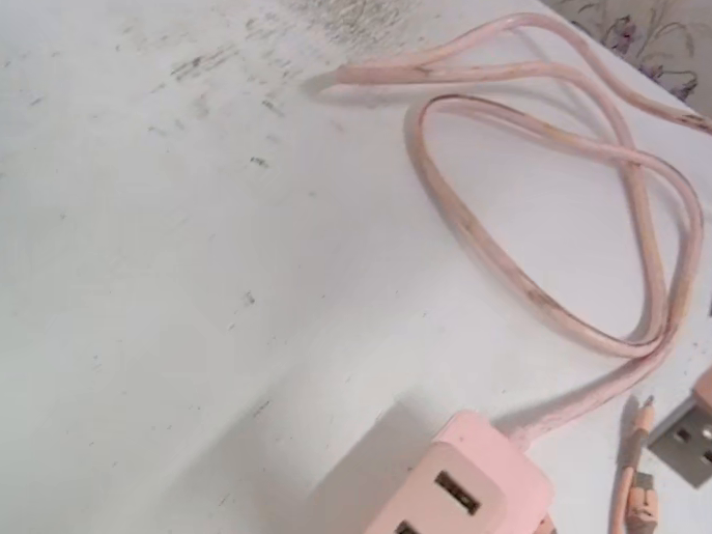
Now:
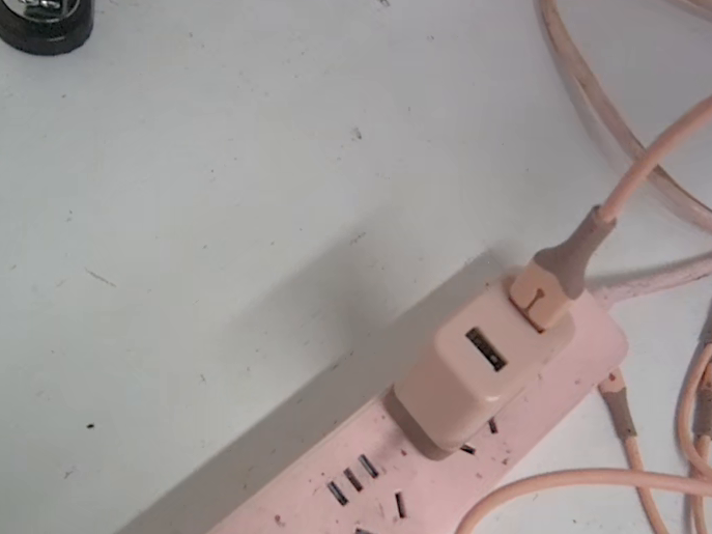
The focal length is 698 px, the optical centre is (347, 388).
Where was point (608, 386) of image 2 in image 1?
[540, 531]
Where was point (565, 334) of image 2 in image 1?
[494, 502]
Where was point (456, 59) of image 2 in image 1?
[341, 213]
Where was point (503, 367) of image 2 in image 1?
out of view
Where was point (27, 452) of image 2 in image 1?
out of view
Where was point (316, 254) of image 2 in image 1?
[218, 433]
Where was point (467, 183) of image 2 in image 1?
[368, 335]
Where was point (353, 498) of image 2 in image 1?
out of view
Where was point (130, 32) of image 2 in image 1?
out of view
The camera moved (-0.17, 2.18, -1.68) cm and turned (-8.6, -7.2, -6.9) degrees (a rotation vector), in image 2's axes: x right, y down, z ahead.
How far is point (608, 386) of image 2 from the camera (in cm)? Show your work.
Match in image 1: (540, 531)
Lens distortion: small, but non-square pixels can throw off triangulation
Depth by eye ~ 27.1 cm
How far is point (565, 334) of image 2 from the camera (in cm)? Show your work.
Match in image 1: (494, 502)
Lens distortion: small, but non-square pixels can throw off triangulation
Depth by eye ~ 18.9 cm
